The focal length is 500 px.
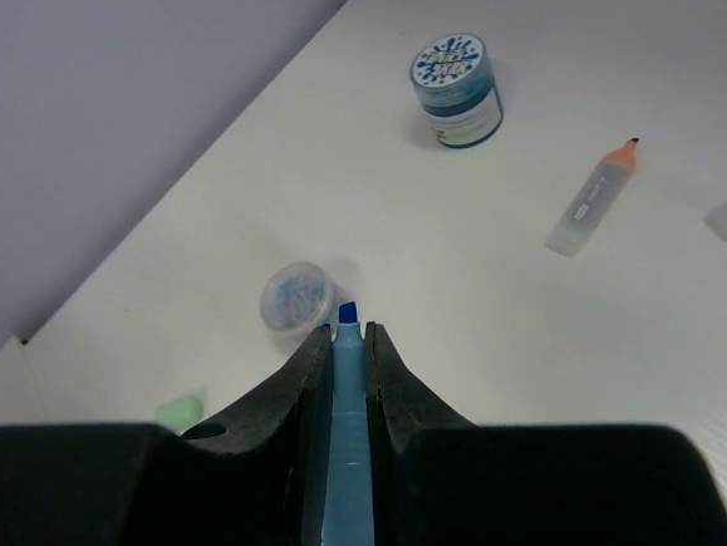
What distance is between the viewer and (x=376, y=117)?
0.51 metres

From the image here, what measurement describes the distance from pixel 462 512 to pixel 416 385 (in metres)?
0.07

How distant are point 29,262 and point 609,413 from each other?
0.62m

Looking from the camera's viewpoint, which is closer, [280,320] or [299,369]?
[299,369]

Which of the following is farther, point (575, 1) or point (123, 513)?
point (575, 1)

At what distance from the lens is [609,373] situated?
300mm

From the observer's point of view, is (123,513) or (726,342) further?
(726,342)

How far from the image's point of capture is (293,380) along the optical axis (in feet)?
0.33

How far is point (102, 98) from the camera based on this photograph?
54.4cm

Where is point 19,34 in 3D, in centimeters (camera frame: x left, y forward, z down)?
(33.0, 47.4, -22.9)

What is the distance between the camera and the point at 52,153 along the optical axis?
53.8 cm

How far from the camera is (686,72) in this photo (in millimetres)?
376

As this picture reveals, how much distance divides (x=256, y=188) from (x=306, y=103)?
12.1cm

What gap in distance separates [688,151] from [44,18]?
0.58 m

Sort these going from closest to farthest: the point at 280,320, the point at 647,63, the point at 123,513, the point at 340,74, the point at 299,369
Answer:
the point at 123,513, the point at 299,369, the point at 280,320, the point at 647,63, the point at 340,74

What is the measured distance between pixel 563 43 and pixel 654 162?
16.3cm

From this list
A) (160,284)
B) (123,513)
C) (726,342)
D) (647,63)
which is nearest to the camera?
(123,513)

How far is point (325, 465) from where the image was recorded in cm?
11.9

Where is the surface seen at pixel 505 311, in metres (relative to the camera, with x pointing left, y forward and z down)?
(-0.100, 0.348, 0.027)

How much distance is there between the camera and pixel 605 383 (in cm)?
29.8

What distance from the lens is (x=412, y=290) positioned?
39.0cm

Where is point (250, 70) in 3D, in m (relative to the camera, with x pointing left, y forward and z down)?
(0.145, 0.636, -0.260)

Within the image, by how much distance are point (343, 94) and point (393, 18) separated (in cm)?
12.3
